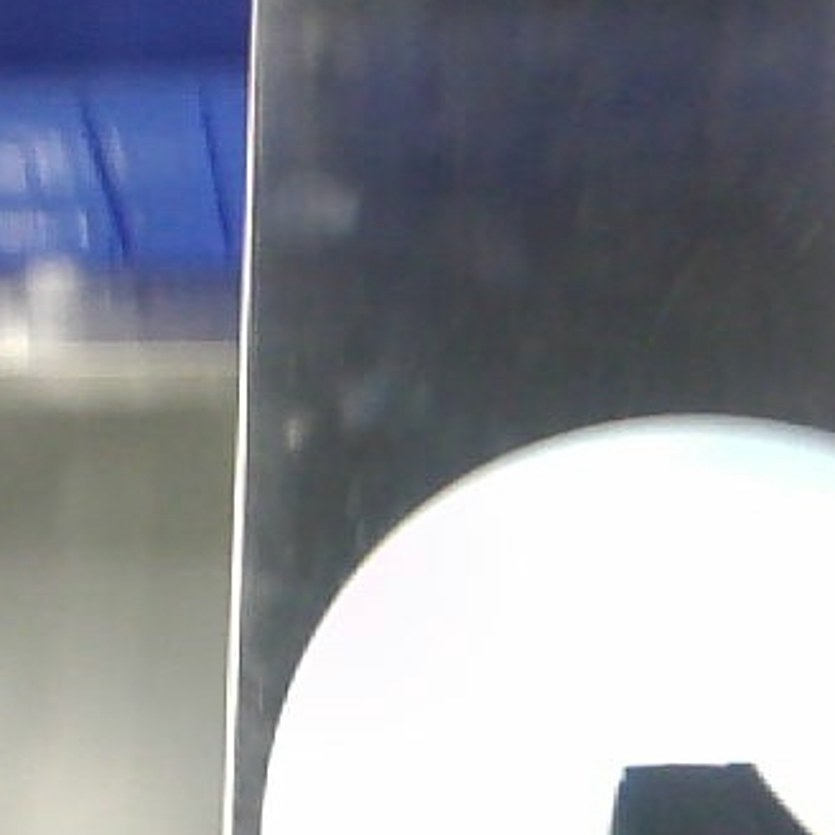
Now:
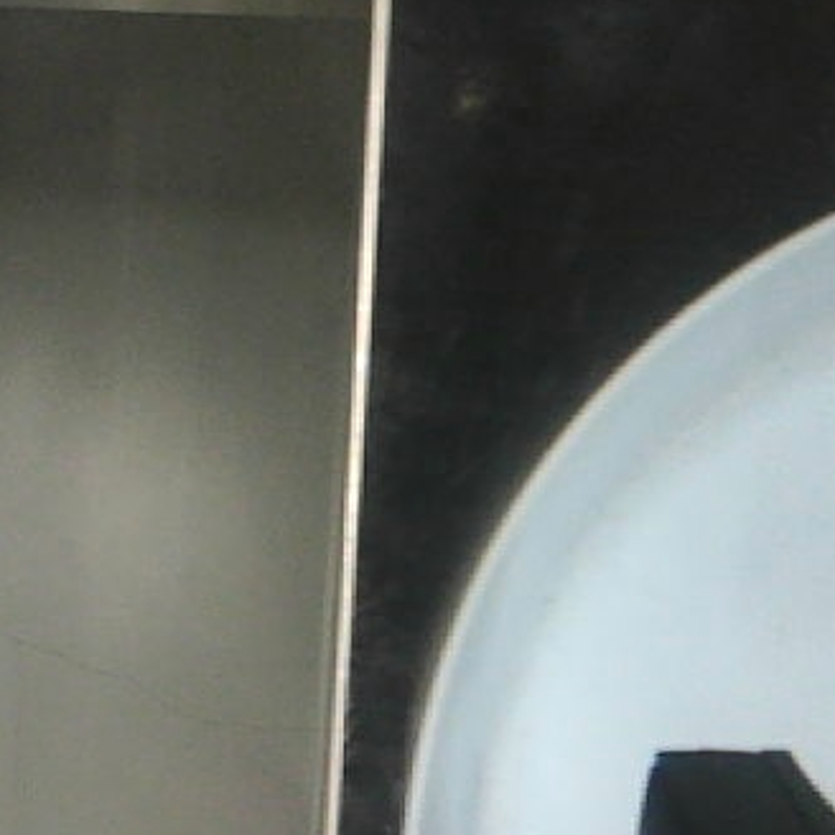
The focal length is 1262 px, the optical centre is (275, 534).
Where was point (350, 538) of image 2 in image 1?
[228, 689]
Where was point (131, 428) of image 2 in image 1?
[74, 756]
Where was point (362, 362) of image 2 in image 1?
[233, 587]
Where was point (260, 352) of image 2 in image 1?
[192, 683]
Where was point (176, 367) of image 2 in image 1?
[117, 699]
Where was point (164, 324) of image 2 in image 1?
[105, 662]
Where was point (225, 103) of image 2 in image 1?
[158, 476]
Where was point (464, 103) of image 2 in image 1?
[286, 445]
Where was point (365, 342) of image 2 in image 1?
[234, 576]
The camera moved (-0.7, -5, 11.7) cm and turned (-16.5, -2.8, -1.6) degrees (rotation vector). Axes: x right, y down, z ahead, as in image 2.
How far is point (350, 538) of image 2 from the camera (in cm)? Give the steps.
Match in image 1: (228, 689)
Lens distortion: small
Without the rotation = (228, 689) rotated by (16.5, 2.8, 1.6) degrees = (291, 322)
Shift in y = 322 - 538 = -216 px
Pixels from centre = 322 - 534 = -212 px
Depth = (focal length · move down - pixels from centre · move ahead) / shift = (1262 · (-5) - (-212) · 11.7) / (-216) = (-6310 - (-2480.4)) / (-216) = -3829.6 / (-216) = 17.7 cm
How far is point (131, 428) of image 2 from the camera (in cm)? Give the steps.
Match in image 1: (74, 756)
Lens distortion: small
Without the rotation = (74, 756) rotated by (16.5, 2.8, 1.6) degrees = (138, 385)
Shift in y = 385 - 428 = -43 px
Pixels from centre = 385 - 534 = -149 px
Depth = (focal length · move down - pixels from centre · move ahead) / shift = (1262 · (-5) - (-149) · 11.7) / (-43) = (-6310 - (-1743.3)) / (-43) = -4566.7 / (-43) = 106.2 cm
